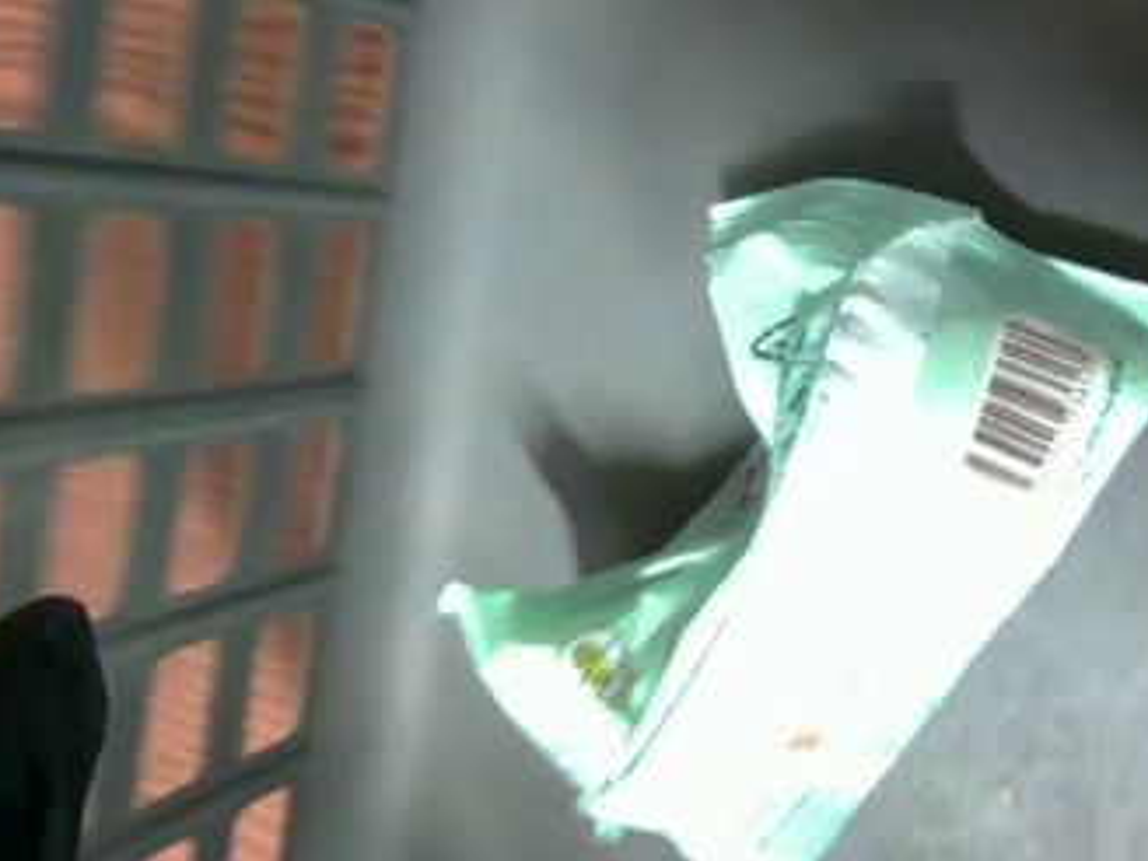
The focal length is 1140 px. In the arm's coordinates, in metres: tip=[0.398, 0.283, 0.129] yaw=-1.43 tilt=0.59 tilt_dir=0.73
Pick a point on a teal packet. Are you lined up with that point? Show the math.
Teal packet: at (722, 680)
Where the gripper would land: (801, 519)
Offset right in the image ≈ -0.013 m
Offset up in the image ≈ -0.024 m
Image right, in the arm's axes = (cos(yaw), sin(yaw)) = (cos(-1.43), sin(-1.43)) = (0.140, -0.990)
Image up, in the arm's axes = (-sin(yaw), cos(yaw)) = (0.990, 0.140)
Move = offset right × image right + offset up × image up = -0.013 × (0.140, -0.990) + (-0.024) × (0.990, 0.140) = (-0.026, 0.010) m
New position = tip + move = (0.398, 0.283) + (-0.026, 0.010) = (0.372, 0.293) m
Distance to move = √((-0.026)² + 0.010²) = 0.028 m
Lined up (within 0.02 m)? 0.028 ≥ 0.02, so no
